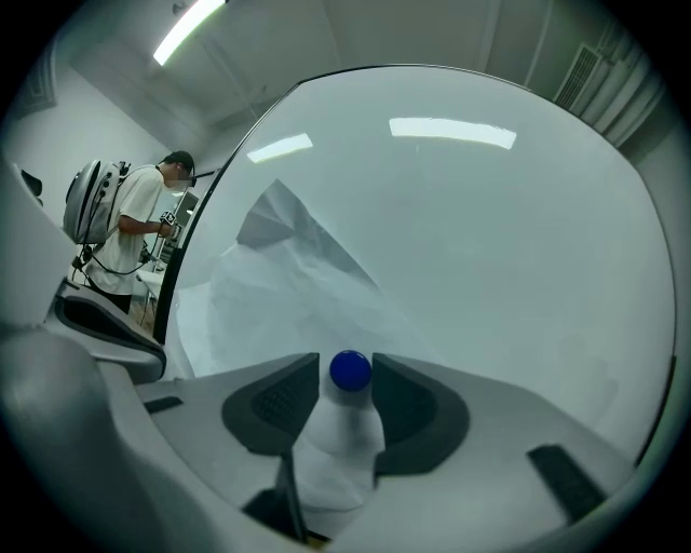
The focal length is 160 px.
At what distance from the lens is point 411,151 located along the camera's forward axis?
5.39 inches

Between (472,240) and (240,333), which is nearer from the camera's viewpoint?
(472,240)

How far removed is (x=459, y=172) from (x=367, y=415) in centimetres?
21.9

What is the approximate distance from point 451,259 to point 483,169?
0.108m

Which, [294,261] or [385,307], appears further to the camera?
[294,261]

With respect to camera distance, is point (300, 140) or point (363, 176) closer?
point (363, 176)

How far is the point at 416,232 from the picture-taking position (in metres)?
0.118

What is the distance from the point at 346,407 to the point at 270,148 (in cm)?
33.7

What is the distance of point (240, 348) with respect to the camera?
13.3cm

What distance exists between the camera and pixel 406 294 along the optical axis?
0.110 metres

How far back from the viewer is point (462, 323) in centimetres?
9.5

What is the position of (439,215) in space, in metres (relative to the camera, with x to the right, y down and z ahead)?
(0.076, -0.047, 0.116)

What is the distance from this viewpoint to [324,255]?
132mm

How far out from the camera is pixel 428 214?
4.68 inches

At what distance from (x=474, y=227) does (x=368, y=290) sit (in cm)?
9.9

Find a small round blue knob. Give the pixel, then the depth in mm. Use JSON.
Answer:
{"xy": [351, 372], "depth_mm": 104}

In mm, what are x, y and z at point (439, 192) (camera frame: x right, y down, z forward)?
(81, -70, 120)

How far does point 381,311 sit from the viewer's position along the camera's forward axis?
112mm
